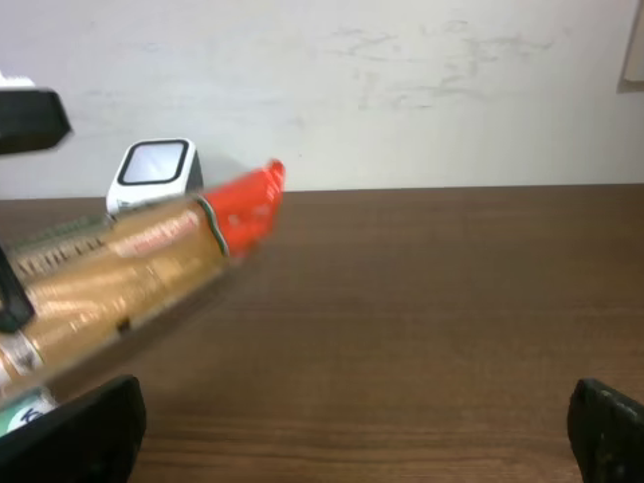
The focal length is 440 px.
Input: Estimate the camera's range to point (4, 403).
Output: Close to 0.231 m.
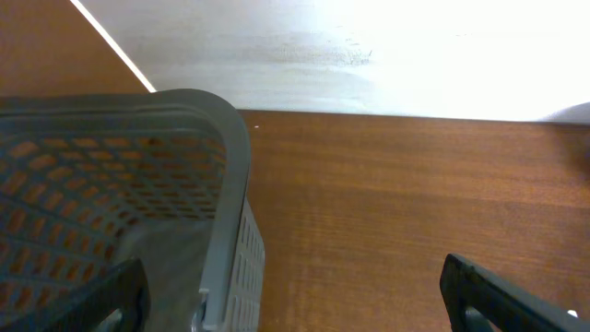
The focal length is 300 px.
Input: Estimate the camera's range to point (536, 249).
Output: Close to 0.414 m.
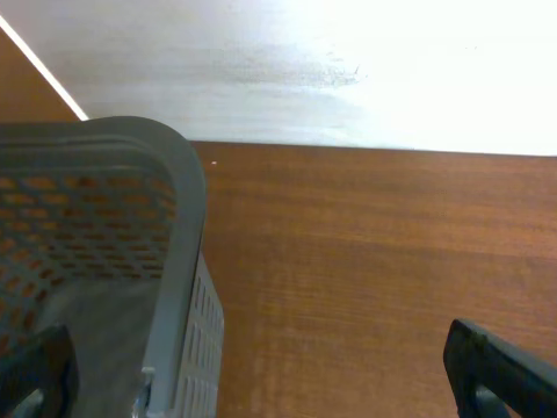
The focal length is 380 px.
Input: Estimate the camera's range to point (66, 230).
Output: Close to 0.377 m.
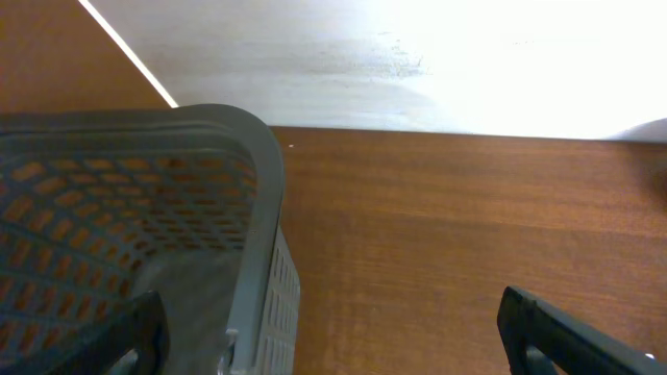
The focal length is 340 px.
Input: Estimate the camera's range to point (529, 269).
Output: Close to 0.438 m.
